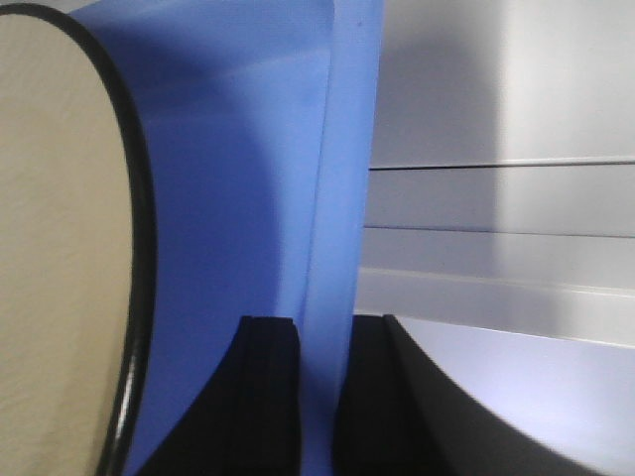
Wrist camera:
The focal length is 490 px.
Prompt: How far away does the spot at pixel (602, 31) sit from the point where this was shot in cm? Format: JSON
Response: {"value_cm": 25.8}

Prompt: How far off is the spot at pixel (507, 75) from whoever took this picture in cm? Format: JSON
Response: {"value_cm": 27.6}

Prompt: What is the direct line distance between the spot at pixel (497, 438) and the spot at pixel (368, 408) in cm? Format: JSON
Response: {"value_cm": 2.2}

